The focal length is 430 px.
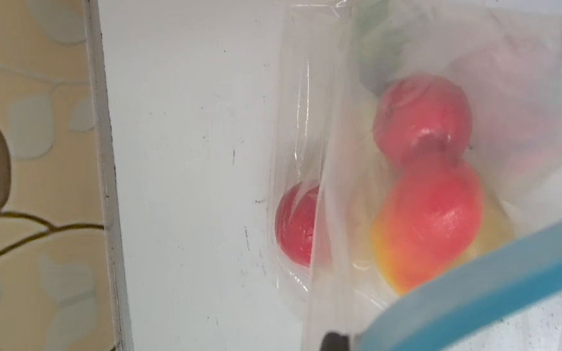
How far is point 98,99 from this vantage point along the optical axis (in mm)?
520

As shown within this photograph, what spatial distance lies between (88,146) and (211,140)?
201 mm

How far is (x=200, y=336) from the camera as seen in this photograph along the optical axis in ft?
1.42

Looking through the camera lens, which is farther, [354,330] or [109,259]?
[109,259]

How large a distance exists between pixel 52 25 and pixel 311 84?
1.096 feet

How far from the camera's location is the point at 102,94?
0.50m

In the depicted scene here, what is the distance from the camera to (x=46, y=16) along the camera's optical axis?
510mm

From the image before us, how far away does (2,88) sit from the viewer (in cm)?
46.8

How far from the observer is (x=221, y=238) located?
0.41 m

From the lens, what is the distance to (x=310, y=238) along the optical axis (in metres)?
0.35

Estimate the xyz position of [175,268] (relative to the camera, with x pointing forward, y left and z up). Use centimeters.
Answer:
(44.3, 9.5, -7.9)

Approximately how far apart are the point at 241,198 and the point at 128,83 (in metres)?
0.17

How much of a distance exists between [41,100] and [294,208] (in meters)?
0.32

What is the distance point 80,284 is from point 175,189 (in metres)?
0.17

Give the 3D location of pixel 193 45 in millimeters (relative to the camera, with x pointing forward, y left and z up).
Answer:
(414, 80, 117)

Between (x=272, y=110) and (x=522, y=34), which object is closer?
(x=522, y=34)

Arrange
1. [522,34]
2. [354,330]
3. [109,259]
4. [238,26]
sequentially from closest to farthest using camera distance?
[522,34], [354,330], [238,26], [109,259]

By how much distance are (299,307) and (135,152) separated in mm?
220

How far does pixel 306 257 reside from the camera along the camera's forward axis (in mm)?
356

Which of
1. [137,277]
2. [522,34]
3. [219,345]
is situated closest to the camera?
[522,34]

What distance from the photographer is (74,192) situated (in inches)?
20.49

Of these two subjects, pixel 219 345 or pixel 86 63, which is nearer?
pixel 219 345

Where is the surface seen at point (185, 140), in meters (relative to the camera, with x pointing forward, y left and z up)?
(0.426, 0.086, 0.034)
